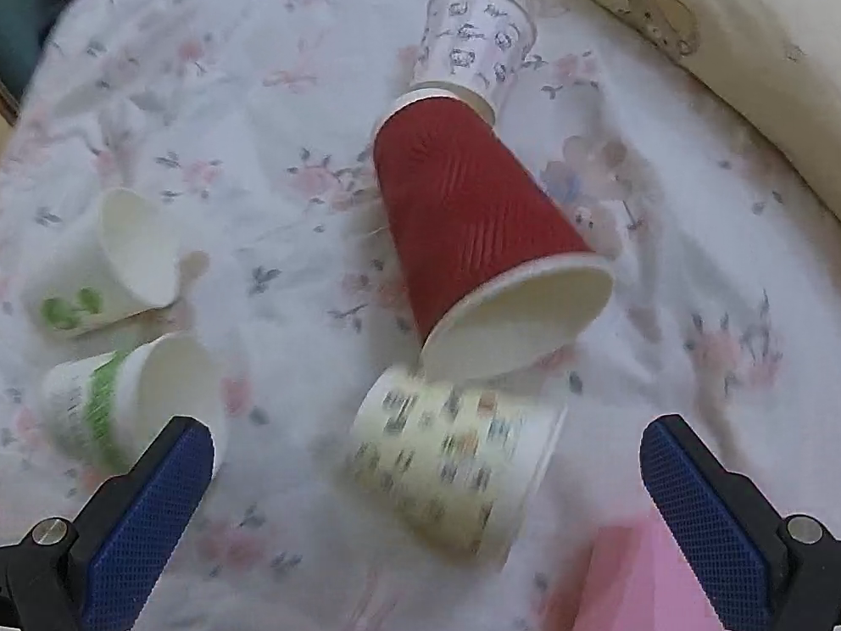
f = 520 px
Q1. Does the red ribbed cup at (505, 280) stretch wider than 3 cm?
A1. Yes.

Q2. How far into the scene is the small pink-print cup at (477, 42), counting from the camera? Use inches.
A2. ~10.5 in.

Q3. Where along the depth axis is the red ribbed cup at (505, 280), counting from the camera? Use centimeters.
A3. ~17.8 cm.

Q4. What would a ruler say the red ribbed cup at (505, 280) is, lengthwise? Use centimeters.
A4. ~13.2 cm.

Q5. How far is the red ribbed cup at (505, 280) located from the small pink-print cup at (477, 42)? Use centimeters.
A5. ~15.6 cm.

